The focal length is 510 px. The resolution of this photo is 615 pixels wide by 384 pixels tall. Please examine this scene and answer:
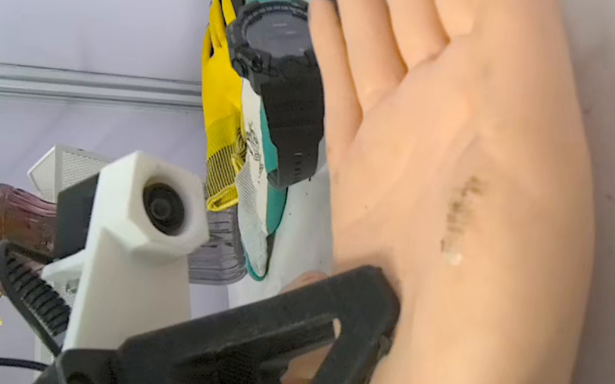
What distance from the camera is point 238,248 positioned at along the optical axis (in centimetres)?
54.6

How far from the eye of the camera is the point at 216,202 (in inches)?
19.85

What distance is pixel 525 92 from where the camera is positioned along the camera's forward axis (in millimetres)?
83

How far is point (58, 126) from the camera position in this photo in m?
0.841

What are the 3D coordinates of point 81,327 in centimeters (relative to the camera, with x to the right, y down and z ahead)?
(-6.9, 4.1, 17.4)

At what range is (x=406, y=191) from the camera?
12.8cm

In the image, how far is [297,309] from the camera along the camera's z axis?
0.446 feet

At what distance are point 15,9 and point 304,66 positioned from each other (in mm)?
614

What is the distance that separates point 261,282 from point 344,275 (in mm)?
362

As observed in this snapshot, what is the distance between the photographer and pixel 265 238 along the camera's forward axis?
1.388 ft

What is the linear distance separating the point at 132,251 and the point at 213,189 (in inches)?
12.30

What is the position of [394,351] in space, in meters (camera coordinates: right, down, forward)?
(0.022, 0.036, 0.120)

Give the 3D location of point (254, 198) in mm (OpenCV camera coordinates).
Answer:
(-40, 7, 447)

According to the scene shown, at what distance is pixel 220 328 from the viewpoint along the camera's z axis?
0.471 ft

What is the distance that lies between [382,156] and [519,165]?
0.190 feet

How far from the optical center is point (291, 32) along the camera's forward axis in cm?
25.9
